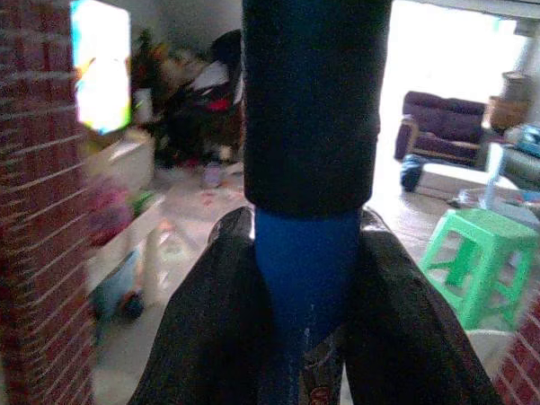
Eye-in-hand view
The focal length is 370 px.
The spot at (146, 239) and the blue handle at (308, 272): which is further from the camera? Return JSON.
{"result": "spot at (146, 239)"}
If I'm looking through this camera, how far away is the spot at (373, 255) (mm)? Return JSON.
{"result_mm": 68}
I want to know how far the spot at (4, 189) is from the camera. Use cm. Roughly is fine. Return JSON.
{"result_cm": 46}
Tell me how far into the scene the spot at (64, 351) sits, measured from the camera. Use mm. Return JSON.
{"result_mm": 675}
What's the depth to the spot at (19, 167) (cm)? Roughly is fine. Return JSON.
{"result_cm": 48}
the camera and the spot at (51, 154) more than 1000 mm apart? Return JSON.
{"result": false}
